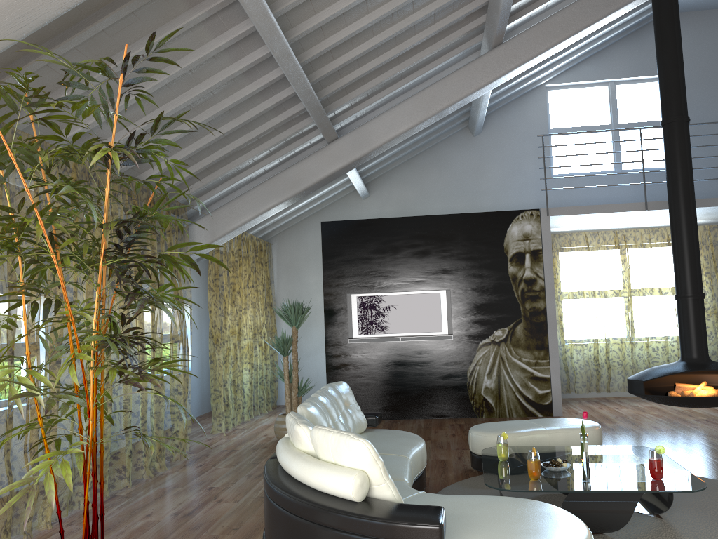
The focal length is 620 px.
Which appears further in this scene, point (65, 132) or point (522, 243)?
point (522, 243)

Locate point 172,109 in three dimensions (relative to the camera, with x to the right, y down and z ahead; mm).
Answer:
(-1450, -1243, 4844)

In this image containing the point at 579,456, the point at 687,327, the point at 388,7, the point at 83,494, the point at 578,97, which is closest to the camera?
the point at 579,456

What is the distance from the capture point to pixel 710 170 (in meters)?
9.30

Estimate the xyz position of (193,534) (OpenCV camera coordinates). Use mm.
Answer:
(-1024, 1635, 3840)

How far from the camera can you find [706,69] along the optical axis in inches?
371

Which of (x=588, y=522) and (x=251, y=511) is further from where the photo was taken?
(x=251, y=511)

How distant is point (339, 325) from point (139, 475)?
3231mm

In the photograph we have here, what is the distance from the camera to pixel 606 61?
9.61 meters

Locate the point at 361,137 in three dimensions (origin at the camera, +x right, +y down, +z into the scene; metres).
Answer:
(0.03, -1.40, 6.63)

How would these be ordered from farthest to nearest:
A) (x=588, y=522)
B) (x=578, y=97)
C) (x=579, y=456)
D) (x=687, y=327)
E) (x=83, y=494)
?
(x=578, y=97) > (x=83, y=494) > (x=687, y=327) > (x=579, y=456) > (x=588, y=522)

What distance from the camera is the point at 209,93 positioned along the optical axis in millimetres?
5028

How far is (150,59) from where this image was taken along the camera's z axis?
261cm

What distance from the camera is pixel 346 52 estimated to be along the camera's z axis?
5.58 metres

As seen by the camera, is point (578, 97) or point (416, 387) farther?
point (578, 97)

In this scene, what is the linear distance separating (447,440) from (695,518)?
298 centimetres

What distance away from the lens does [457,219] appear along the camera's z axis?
8038 mm

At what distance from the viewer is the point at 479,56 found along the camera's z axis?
21.5 ft

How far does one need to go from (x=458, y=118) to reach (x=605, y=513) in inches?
271

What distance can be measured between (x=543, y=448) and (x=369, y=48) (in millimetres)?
3660

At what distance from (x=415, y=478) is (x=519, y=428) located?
1.14 meters

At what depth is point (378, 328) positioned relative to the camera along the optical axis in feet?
26.3

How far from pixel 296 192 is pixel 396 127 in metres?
1.27
